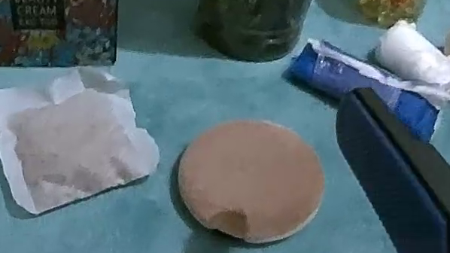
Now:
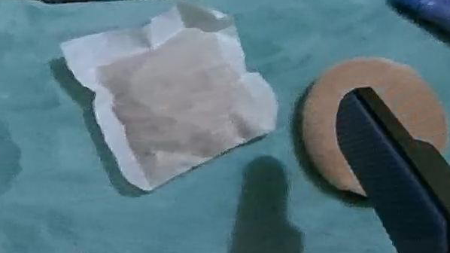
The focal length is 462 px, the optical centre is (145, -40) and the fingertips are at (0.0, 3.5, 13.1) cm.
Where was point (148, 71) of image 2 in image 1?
[45, 119]
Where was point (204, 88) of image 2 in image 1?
[90, 135]
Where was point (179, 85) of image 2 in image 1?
[68, 131]
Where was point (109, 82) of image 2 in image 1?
[14, 126]
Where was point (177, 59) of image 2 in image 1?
[71, 112]
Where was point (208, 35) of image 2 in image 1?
[102, 95]
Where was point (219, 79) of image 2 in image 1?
[104, 129]
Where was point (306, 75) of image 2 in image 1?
[191, 133]
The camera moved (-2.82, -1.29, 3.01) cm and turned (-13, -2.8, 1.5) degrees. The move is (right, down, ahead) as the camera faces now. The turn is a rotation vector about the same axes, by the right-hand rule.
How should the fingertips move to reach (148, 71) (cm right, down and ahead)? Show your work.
Match in image 1: (45, 119)
Lens distortion: significant, but it mostly cancels in the depth
Without the rotation = (45, 119) rotated by (13, 2.8, -1.5) degrees = (75, 10)
Disparity in x = 75 − 148 = -73 px
Pixels from centre = 75 − 145 = -70 px
Depth = (focal length × move right − pixels from centre × move ahead) ÷ disparity = (462 × (-2.82) − (-70) × 3.01) ÷ (-73) = (-1302.84 − (-210.7)) ÷ (-73) = -1092.14 ÷ (-73) = 15.0 cm
Right of the camera = (x − centre x) × depth ÷ focal length = (148 − 145) × 15.0 ÷ 462 = 0.1 cm
Down from the camera = (y − centre y) × depth ÷ focal length = (71 − (-40)) × 15.0 ÷ 462 = 3.6 cm
Offset = (right, down, depth) − fingertips = (0.1, 3.6, 15.0) − (0.0, 3.5, 13.1) = (0.1, 0.1, 1.9) cm
Is that point where the fingertips would close? no
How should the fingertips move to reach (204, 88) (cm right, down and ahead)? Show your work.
Match in image 1: (90, 135)
Lens distortion: significant, but it mostly cancels in the depth
Without the rotation = (90, 135) rotated by (13, 2.8, -1.5) degrees = (118, 23)
Disparity in x = 118 − 204 = -86 px
Pixels from centre = 118 − 145 = -27 px
Depth = (focal length × move right − pixels from centre × move ahead) ÷ disparity = (462 × (-2.82) − (-27) × 3.01) ÷ (-86) = (-1302.84 − (-81.27)) ÷ (-86) = -1221.57 ÷ (-86) = 14.2 cm
Right of the camera ≈ 1.9 cm
Down from the camera ≈ 4.1 cm
Offset = (right, down, depth) − fingertips = (1.9, 4.1, 14.2) − (0.0, 3.5, 13.1) = (1.9, 0.6, 1.1) cm
Is that point where the fingertips would close? maybe
